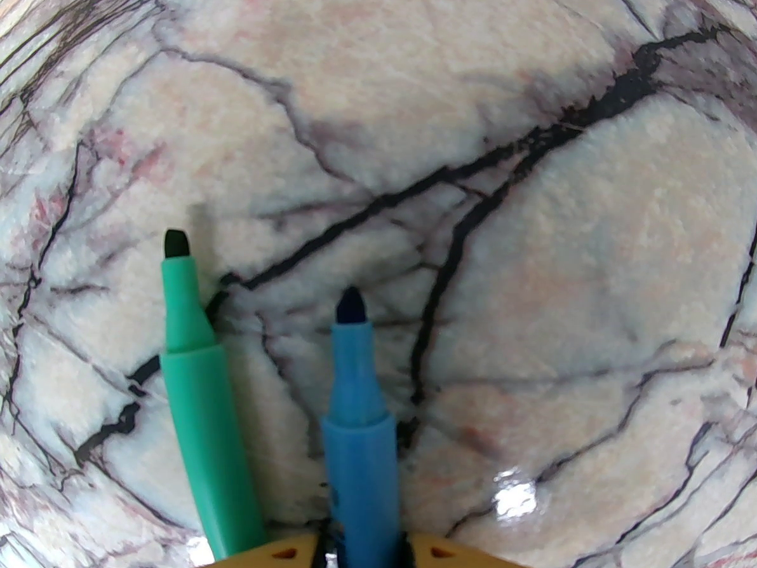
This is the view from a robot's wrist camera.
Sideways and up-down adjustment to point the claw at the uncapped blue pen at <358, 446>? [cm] 0.4 centimeters left and 2.5 centimeters up, roughly.
